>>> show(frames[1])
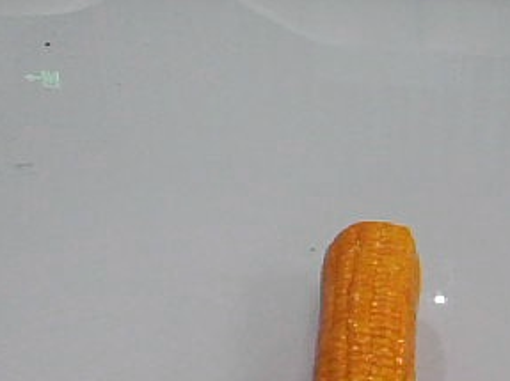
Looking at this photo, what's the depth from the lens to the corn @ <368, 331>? 0.322 meters.
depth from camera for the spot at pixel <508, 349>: 0.374 meters.
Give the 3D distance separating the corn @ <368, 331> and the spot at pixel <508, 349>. 0.089 meters.
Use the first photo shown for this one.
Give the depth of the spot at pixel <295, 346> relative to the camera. 0.383 meters.
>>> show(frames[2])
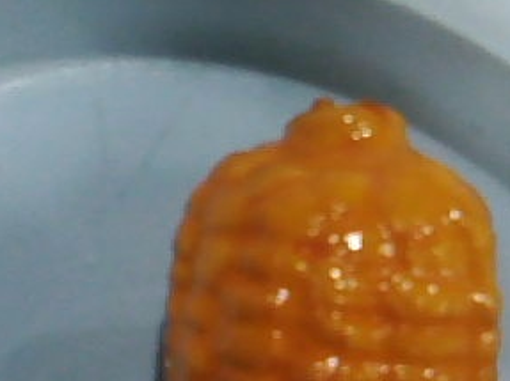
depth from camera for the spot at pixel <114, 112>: 0.135 meters.
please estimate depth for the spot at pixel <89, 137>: 0.135 meters.
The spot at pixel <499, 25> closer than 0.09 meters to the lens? No.
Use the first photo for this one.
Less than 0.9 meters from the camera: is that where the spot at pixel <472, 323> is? Yes.
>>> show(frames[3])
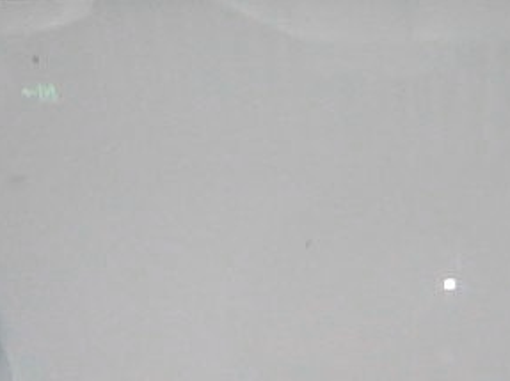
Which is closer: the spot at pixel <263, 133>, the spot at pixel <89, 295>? The spot at pixel <89, 295>.
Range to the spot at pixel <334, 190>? 0.501 meters.
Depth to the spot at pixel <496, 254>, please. 0.427 meters.
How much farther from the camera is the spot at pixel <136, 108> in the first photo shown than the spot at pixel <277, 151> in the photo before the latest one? 0.513 meters.
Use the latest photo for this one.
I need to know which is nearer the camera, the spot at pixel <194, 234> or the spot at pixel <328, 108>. The spot at pixel <194, 234>.
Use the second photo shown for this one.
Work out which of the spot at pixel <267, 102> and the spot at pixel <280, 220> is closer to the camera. The spot at pixel <280, 220>.
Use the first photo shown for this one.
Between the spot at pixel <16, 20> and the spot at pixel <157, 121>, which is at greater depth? The spot at pixel <16, 20>.
